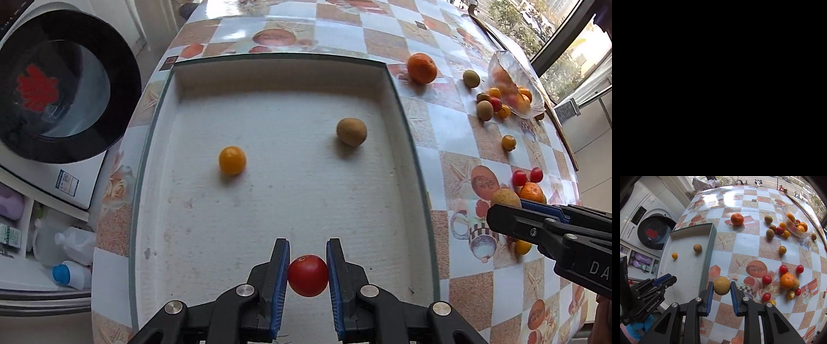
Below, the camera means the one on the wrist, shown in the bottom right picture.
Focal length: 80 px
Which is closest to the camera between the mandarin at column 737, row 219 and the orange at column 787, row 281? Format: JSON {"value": "orange"}
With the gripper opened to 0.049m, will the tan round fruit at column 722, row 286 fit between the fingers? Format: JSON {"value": true}
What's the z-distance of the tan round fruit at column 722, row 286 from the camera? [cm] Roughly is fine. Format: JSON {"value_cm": 11}
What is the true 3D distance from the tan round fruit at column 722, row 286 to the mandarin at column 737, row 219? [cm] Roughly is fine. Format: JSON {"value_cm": 18}
